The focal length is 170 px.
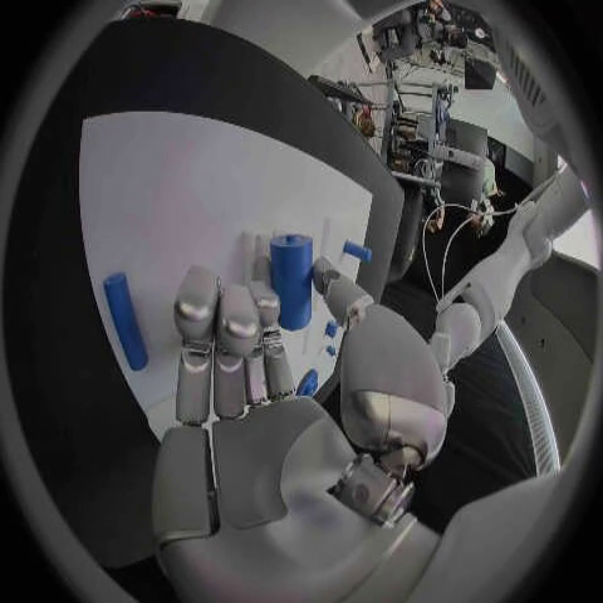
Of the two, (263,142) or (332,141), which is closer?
(263,142)

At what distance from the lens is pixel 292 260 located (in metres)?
0.132

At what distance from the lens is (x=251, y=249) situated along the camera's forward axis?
0.448ft

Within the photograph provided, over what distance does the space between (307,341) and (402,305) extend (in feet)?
6.803

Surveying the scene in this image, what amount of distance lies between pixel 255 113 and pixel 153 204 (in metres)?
0.089

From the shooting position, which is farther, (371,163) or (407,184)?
(407,184)

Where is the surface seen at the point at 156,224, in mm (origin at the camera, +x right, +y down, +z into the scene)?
(-84, -37, 77)

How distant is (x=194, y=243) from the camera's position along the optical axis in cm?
9.9

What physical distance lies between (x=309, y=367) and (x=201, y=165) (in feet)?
0.965

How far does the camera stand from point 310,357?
0.295 m

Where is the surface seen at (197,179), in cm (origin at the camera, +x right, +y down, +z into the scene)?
(-6.3, -6.2, 8.6)

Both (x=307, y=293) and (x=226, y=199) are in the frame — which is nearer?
(x=226, y=199)

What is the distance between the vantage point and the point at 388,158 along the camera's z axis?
1013 millimetres

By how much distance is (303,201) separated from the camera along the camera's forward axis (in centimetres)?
16.1

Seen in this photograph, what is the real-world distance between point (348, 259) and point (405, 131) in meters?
1.418

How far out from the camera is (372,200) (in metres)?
0.291

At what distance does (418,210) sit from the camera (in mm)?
1065

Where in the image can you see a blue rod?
(124,320)

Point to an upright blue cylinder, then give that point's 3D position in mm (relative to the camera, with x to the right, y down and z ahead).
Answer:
(292,280), at (-4, -13, 140)
